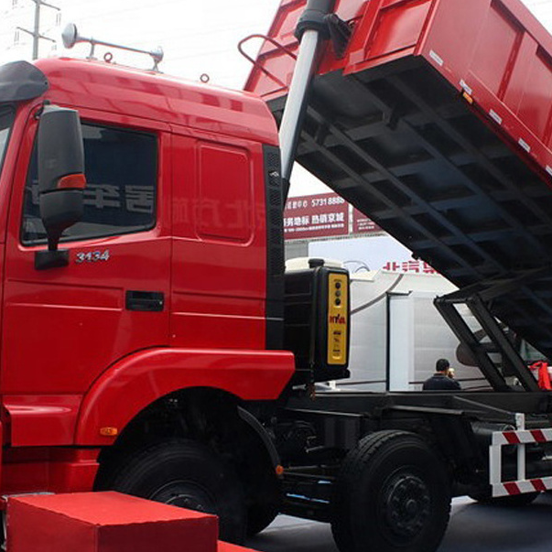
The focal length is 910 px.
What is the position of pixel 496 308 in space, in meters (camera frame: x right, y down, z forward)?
(1.90, 0.28, 7.82)

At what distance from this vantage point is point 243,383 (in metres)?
4.84

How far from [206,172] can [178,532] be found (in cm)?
220

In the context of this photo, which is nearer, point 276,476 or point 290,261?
point 276,476

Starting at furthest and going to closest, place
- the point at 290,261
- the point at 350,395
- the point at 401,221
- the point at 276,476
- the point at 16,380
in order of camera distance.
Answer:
1. the point at 290,261
2. the point at 401,221
3. the point at 350,395
4. the point at 276,476
5. the point at 16,380

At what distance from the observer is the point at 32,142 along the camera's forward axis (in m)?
4.28

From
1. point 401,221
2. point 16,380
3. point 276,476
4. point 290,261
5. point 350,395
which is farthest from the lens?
point 290,261

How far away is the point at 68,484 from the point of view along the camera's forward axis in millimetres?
4180

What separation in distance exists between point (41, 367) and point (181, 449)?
0.82 m

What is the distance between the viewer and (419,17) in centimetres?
532

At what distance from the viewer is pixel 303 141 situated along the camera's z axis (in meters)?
6.76

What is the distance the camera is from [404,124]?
19.9ft

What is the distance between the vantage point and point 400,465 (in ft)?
17.7

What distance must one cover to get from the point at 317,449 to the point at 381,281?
241 inches

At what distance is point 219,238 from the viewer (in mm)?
4818

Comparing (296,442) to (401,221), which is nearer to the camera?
(296,442)

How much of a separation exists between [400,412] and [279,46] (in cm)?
252

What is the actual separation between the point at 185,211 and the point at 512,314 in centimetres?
404

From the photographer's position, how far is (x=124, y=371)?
14.3 feet

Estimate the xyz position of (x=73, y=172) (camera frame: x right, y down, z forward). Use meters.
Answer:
(-0.88, -0.45, 3.97)

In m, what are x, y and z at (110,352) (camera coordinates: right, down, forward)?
(-0.80, 0.37, 4.43)

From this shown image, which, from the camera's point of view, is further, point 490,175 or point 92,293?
point 490,175

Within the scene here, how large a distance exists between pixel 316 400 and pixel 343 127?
6.53ft
